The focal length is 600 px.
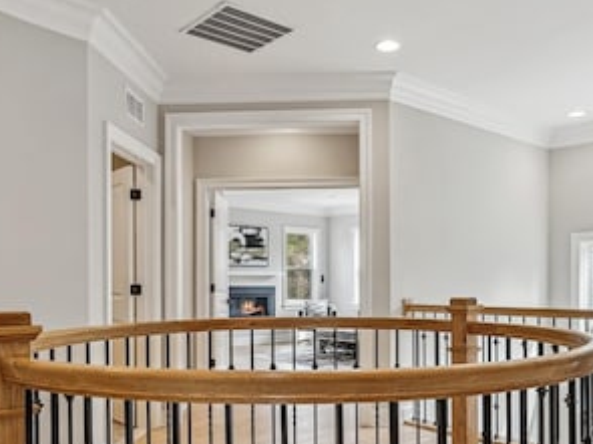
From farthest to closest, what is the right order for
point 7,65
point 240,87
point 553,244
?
point 553,244
point 240,87
point 7,65

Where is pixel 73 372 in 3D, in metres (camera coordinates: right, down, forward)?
(-0.47, 0.33, 1.29)

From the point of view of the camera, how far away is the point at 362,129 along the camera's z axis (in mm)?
4658

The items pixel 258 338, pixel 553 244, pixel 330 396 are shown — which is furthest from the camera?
pixel 258 338

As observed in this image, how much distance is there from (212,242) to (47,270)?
6.25 feet

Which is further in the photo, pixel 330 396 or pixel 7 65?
pixel 7 65

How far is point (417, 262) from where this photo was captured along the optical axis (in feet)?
15.5

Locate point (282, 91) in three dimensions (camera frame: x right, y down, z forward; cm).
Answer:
(-9, -97, 471)

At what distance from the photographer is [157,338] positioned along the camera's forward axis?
467 centimetres

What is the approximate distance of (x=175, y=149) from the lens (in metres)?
4.77

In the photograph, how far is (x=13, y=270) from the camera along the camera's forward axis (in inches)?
124

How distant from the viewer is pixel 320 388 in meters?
1.15

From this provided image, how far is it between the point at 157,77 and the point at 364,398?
3.91 m

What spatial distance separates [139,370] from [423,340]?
3676 mm

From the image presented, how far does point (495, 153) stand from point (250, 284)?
6.10m

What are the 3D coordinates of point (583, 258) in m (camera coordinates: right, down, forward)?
(2.98, 0.38, 5.96)

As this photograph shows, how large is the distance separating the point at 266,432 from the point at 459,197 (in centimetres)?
262

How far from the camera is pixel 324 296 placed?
11721mm

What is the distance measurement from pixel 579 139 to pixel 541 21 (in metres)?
2.76

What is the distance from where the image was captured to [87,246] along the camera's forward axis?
3.50m

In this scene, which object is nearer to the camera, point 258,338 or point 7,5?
point 7,5

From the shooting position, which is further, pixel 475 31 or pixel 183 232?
pixel 183 232

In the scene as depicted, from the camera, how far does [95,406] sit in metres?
3.73
